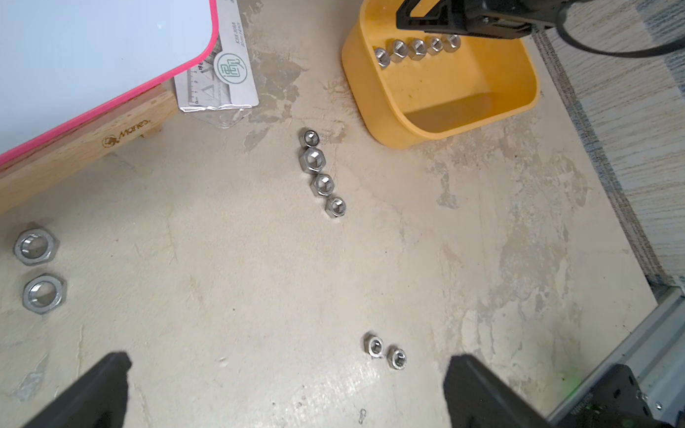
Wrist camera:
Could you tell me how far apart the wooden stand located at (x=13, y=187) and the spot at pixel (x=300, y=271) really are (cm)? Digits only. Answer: 21.9
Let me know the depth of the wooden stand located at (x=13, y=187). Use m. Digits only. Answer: 0.173
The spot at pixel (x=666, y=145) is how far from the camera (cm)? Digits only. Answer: 55.4
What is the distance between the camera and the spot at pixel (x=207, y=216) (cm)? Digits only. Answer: 27.8
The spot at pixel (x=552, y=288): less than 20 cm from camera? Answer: no
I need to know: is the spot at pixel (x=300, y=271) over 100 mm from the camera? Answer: yes
